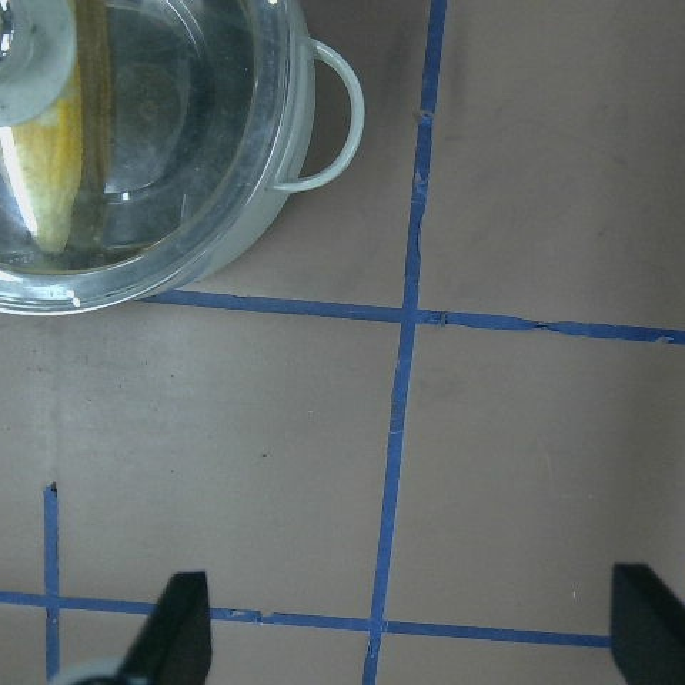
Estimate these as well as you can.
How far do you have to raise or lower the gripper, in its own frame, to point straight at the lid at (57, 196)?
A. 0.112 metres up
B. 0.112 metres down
A
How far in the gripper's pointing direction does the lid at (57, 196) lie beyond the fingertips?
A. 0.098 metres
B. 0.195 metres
B
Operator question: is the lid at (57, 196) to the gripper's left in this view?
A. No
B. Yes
B
